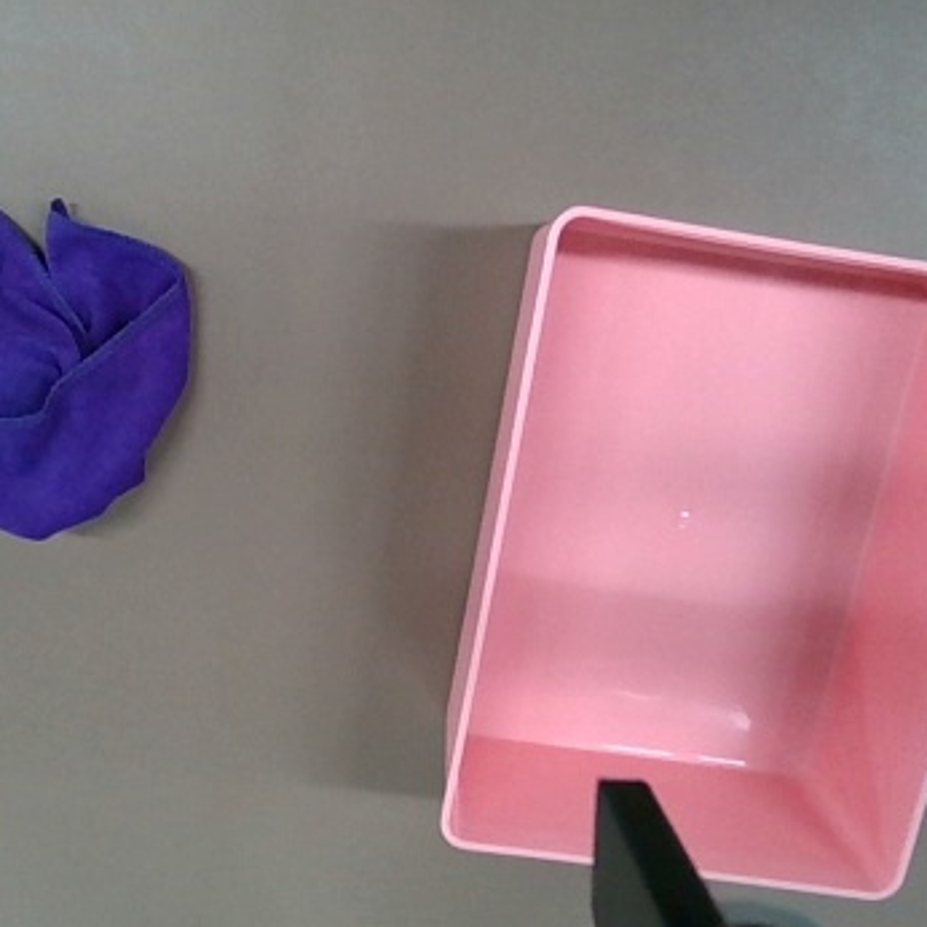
Distance of the purple cloth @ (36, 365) from the lens? Approximately 0.545 m
how much to move the arm left or right and up or down so it lines up with the purple cloth Left by 0.160 m, up by 0.045 m
